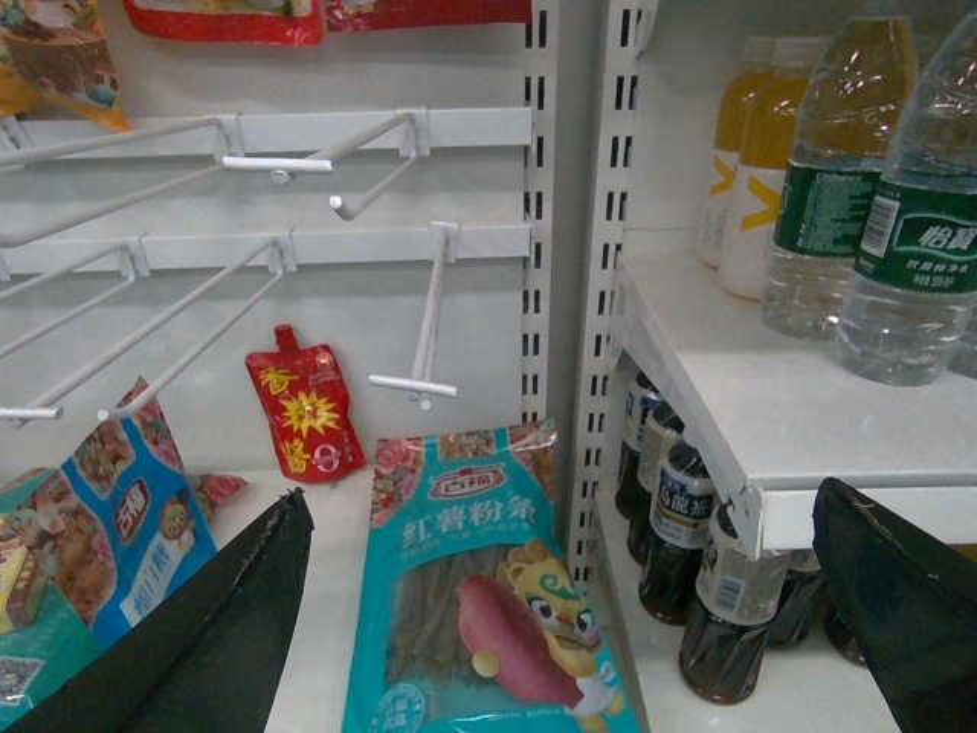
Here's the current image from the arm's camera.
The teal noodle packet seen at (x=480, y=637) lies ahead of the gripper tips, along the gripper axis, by 21.4cm.
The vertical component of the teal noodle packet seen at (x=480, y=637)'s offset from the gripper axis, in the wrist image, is 31.4cm down.
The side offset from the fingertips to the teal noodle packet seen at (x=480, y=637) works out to 2.4cm left.
